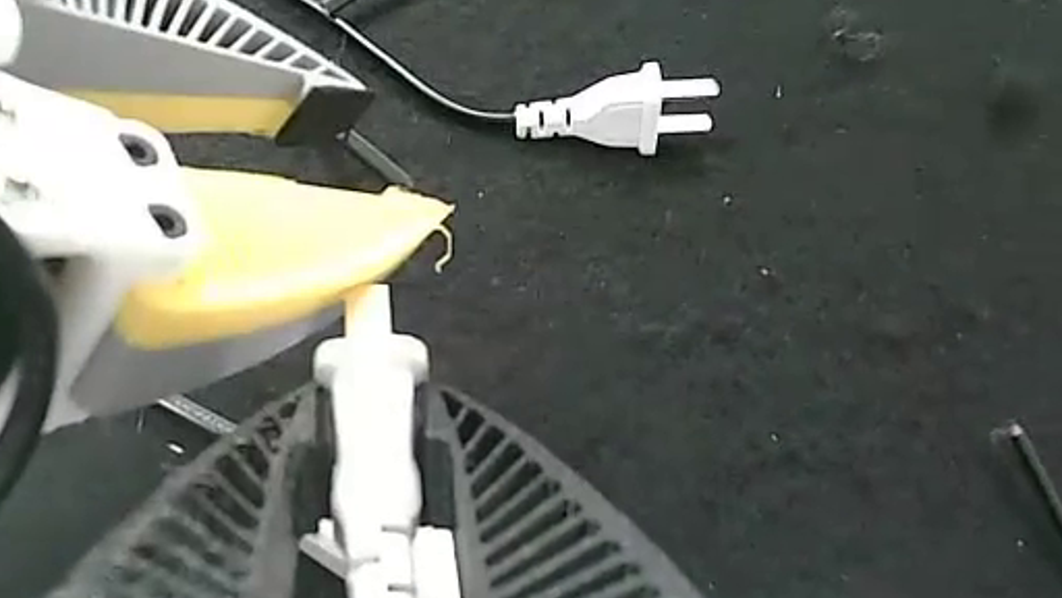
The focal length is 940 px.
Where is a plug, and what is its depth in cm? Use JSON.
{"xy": [617, 113], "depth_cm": 24.8}
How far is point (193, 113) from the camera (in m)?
0.147
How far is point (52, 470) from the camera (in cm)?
20.2
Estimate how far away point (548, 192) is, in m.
0.249
